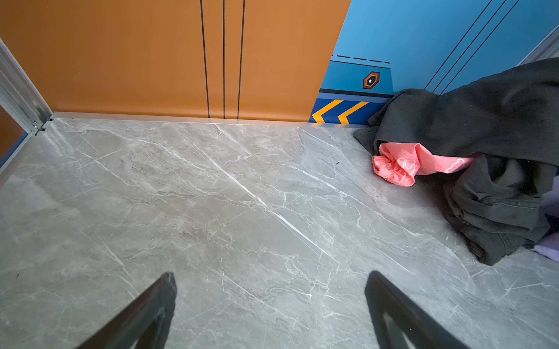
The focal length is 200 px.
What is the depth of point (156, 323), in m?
0.079
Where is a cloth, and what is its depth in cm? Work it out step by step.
Location: (495, 119)
Opposite edges: (455, 90), (492, 264)
Apparent size = sqrt((492 - 455)^2 + (264 - 90)^2) = 178 px
True size: about 33.3 cm
Depth = focal length * true size / apparent size = 200 * 33.3 / 178 = 37.4 cm
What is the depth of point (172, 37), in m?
0.363
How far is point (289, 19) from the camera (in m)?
0.377
